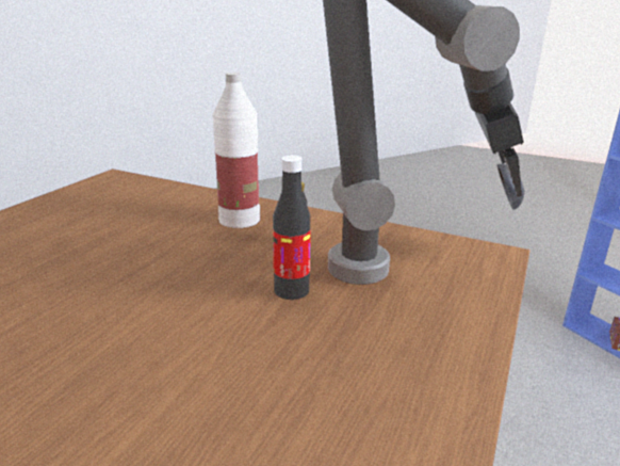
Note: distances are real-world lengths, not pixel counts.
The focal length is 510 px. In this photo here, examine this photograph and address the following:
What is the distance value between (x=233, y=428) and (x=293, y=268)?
285 mm

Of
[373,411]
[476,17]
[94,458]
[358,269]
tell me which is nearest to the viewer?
[94,458]

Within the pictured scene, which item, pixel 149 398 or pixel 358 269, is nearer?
pixel 149 398

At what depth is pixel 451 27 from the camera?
701 millimetres

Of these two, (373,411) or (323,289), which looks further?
(323,289)

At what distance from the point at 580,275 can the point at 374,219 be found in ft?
5.934

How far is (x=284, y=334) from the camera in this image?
0.758m

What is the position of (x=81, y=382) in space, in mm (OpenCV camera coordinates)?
(-292, 190, 662)

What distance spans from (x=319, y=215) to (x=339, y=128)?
1.236 feet

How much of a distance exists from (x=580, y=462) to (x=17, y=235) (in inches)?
70.72

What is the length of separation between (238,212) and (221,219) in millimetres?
50

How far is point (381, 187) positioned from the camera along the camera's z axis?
0.823m

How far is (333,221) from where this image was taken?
3.713 feet

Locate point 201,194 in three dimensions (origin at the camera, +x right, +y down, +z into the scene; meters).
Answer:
(-0.266, -0.095, 1.266)

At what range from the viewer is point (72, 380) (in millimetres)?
665

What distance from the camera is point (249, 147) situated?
103.3cm

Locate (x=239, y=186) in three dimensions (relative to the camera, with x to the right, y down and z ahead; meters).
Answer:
(-0.145, -0.096, 1.054)

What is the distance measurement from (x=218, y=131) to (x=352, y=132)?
1.098ft

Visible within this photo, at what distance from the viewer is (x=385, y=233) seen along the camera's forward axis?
3.545 ft

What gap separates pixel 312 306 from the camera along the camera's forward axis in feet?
2.708

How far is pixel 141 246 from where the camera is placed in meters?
1.007

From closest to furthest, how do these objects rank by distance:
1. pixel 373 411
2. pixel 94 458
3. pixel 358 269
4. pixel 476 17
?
pixel 94 458 < pixel 373 411 < pixel 476 17 < pixel 358 269

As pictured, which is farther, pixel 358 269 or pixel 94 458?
pixel 358 269
